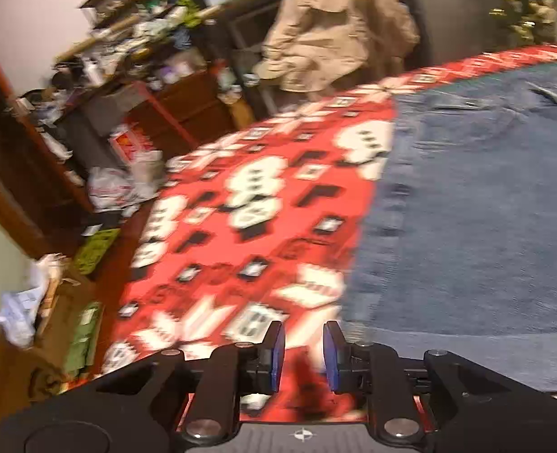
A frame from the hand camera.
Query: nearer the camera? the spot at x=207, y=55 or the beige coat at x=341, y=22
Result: The beige coat at x=341, y=22.
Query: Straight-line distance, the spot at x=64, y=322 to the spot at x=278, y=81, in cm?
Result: 121.1 cm.
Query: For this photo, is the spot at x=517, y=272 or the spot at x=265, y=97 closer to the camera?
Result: The spot at x=517, y=272.
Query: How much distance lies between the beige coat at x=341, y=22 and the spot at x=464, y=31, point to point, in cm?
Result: 89.5 cm.
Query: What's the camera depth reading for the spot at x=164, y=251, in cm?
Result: 33.6 cm.
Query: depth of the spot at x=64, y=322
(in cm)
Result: 111.5 cm.
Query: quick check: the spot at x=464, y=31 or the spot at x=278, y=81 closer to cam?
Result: The spot at x=278, y=81.
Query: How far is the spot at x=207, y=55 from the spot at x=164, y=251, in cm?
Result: 159.3 cm.
